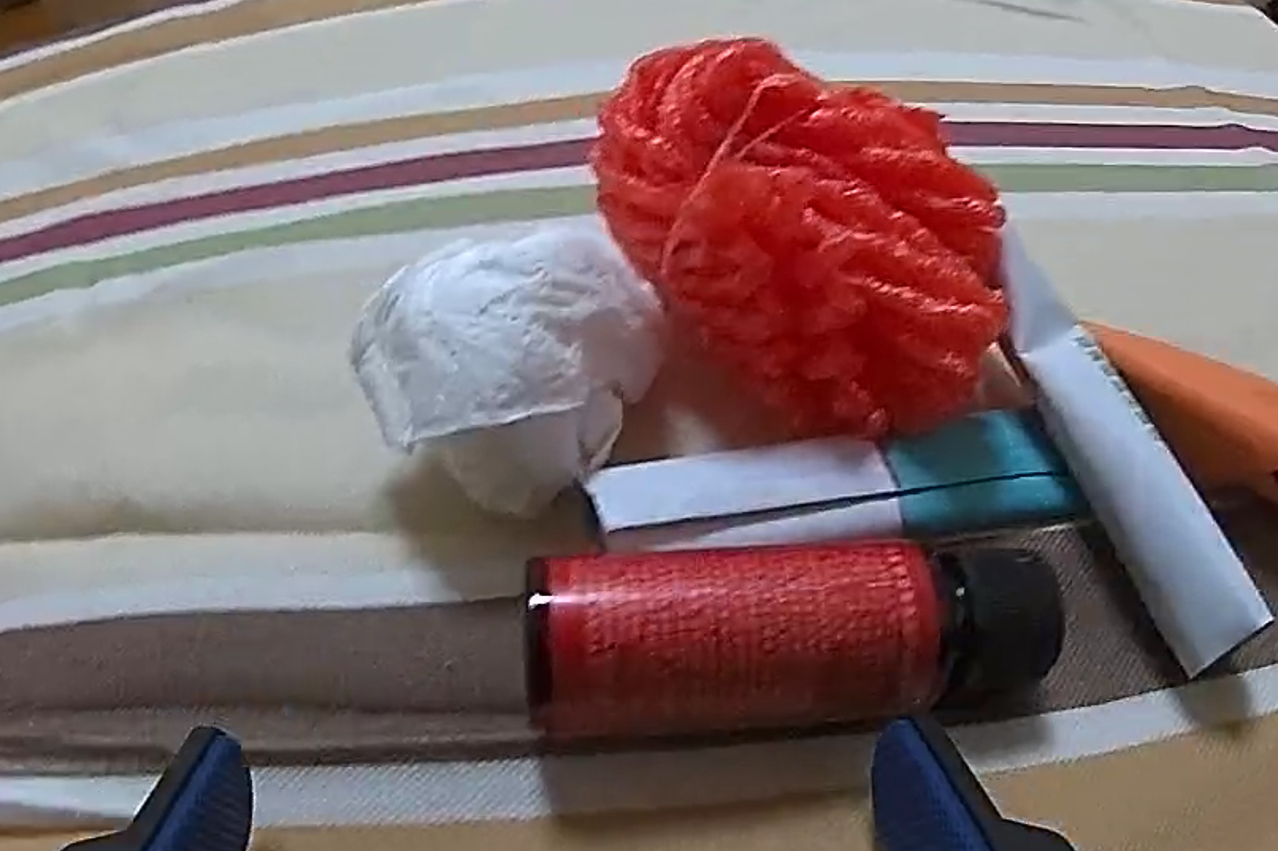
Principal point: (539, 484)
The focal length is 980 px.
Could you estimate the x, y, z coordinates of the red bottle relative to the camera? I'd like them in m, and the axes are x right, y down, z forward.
(0.022, 0.018, 0.114)

